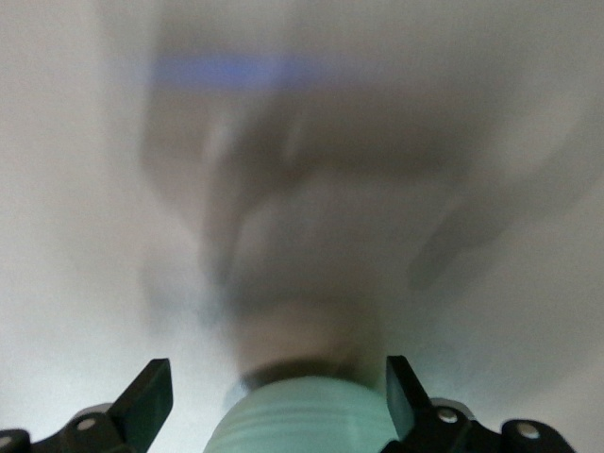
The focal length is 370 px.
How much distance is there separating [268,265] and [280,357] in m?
0.07

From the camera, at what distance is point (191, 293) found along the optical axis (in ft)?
0.56

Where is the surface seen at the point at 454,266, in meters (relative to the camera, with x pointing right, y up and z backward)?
(0.064, -0.016, -0.155)

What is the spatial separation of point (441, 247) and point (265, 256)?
7.2 centimetres

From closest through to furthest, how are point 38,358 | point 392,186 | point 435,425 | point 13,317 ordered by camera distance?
point 435,425, point 392,186, point 13,317, point 38,358

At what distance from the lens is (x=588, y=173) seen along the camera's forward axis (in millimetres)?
125

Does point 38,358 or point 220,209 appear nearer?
point 220,209

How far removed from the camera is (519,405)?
23.1 cm

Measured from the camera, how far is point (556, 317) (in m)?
0.18

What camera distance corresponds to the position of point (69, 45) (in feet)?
0.34

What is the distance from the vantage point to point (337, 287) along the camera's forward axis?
0.544 feet

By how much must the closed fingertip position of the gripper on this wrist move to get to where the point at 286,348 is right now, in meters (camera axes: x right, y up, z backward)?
(0.001, -0.006, -0.034)

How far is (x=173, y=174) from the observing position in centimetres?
12.9

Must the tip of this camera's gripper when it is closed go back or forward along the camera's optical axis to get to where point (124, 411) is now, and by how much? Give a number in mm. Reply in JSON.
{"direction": "back", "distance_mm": 51}

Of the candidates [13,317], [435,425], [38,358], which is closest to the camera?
[435,425]

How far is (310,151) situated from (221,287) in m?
0.08

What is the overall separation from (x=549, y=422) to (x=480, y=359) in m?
0.10

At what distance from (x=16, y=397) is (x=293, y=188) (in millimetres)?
249

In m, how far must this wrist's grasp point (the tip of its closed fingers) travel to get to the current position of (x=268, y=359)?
0.04

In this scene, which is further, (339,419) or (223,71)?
(339,419)

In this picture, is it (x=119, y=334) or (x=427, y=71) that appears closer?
(x=427, y=71)

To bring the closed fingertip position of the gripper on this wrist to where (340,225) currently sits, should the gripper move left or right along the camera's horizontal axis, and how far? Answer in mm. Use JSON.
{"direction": "right", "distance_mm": 25}

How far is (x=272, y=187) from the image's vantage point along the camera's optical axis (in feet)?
0.43

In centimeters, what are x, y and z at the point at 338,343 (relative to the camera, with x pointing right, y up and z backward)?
(1.8, -6.1, -19.3)

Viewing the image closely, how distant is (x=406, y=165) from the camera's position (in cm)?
12.5

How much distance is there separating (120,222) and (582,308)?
0.688 ft

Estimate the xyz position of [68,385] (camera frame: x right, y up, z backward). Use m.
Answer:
(-0.149, -0.100, -0.229)
